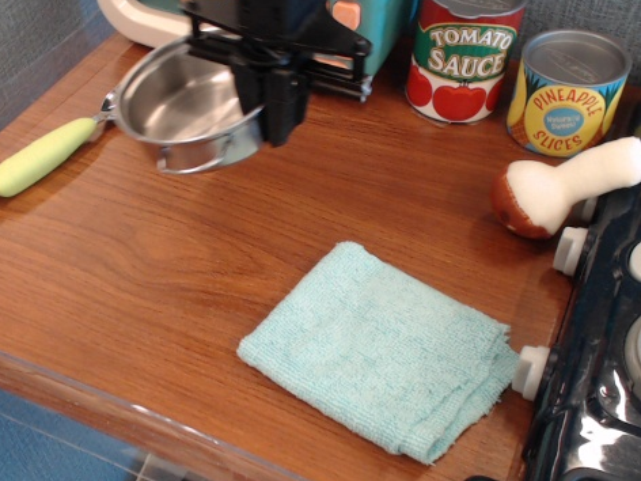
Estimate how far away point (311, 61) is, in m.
0.412
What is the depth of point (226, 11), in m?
0.412
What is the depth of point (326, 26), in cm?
40.0
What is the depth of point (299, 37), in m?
0.395
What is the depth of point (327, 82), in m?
0.405
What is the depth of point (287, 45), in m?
0.394
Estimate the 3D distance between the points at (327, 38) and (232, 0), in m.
0.059
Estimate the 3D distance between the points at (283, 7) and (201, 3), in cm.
5.8
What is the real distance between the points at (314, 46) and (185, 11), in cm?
7.3
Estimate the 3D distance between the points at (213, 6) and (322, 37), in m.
0.061
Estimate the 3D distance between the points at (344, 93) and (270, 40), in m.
0.044
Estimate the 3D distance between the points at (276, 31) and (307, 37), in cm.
1.6
